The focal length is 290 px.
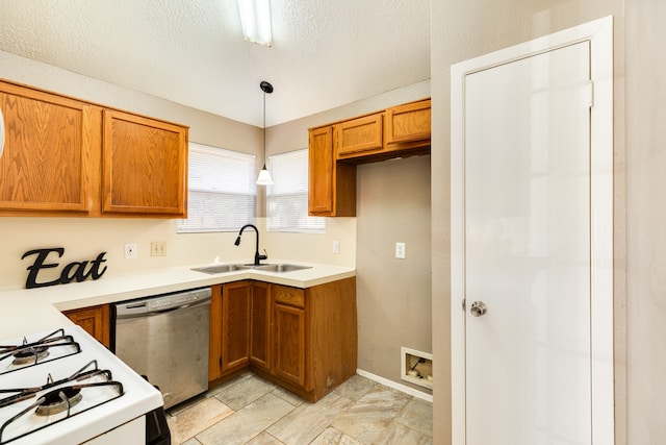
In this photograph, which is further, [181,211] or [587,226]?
[181,211]

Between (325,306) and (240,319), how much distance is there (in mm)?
734

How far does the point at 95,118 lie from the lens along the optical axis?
196 cm

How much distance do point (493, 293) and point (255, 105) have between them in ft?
9.06

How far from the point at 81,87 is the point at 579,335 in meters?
3.34

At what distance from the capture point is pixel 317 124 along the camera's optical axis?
2.94 m

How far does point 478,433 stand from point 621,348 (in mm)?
701

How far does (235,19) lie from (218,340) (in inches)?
95.5

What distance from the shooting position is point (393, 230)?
2.48 meters

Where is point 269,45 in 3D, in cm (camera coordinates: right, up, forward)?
(-50, 139, 230)

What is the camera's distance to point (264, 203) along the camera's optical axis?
344cm

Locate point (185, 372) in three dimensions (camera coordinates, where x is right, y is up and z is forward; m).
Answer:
(-1.05, -1.06, 2.08)

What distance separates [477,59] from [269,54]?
5.69 feet

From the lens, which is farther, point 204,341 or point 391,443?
point 204,341

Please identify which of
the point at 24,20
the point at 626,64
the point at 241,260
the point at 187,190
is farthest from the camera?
the point at 241,260

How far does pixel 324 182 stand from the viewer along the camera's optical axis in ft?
8.40

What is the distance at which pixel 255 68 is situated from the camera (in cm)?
262

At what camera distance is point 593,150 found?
112cm

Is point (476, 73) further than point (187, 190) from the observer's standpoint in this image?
No

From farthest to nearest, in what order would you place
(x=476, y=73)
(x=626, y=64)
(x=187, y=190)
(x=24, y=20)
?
(x=187, y=190) > (x=24, y=20) > (x=476, y=73) > (x=626, y=64)

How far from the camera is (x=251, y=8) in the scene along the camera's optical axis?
6.61 feet

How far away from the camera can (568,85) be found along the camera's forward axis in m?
1.17

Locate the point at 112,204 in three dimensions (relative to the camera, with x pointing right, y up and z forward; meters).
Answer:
(-1.53, 0.12, 2.04)
